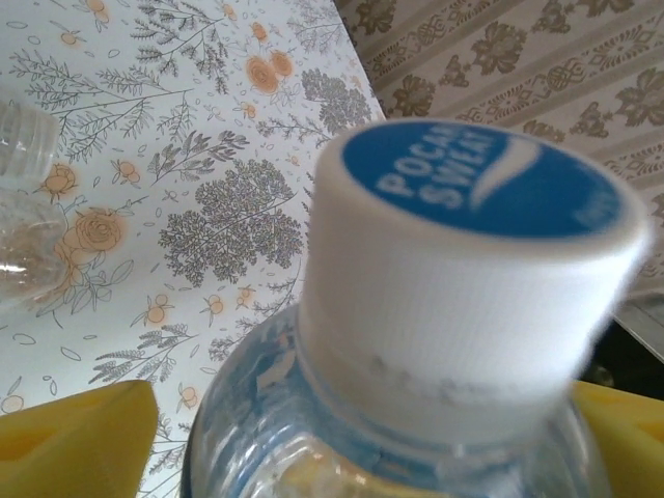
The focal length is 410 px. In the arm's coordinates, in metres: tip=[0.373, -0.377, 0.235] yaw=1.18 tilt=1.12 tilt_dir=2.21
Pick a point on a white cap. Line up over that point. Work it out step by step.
White cap: at (441, 332)
Spot straight below the gripper: (70, 419)
Offset right in the picture: about 0.002 m
Offset up in the picture: about 0.012 m
Picture right, in the arm's axes = (cos(yaw), sin(yaw)) = (cos(1.18), sin(1.18)) = (0.381, 0.925)
Picture up, in the arm's axes = (-sin(yaw), cos(yaw)) = (-0.925, 0.381)
Move = offset right * picture right + offset up * picture up = 0.002 * (0.381, 0.925) + 0.012 * (-0.925, 0.381) = (-0.010, 0.006) m
Goal = tip + move = (0.373, -0.377) + (-0.010, 0.006) = (0.363, -0.371) m
Distance to move = sqrt((-0.010)^2 + 0.006^2) = 0.012 m
Lined up already (within 0.02 m)? 0.012 < 0.02, so yes
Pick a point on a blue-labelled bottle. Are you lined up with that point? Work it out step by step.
Blue-labelled bottle: at (475, 254)
Spot straight below the gripper: (70, 419)
Offset right in the picture: about -0.002 m
Offset up in the picture: about 0.024 m
Picture right, in the arm's axes = (cos(yaw), sin(yaw)) = (cos(1.18), sin(1.18)) = (0.381, 0.925)
Picture up, in the arm's axes = (-sin(yaw), cos(yaw)) = (-0.925, 0.381)
Move = offset right * picture right + offset up * picture up = -0.002 * (0.381, 0.925) + 0.024 * (-0.925, 0.381) = (-0.023, 0.007) m
Goal = tip + move = (0.373, -0.377) + (-0.023, 0.007) = (0.350, -0.370) m
Distance to move = sqrt((-0.023)^2 + 0.007^2) = 0.024 m
Lined up (within 0.02 m)? 0.024 >= 0.02, so no
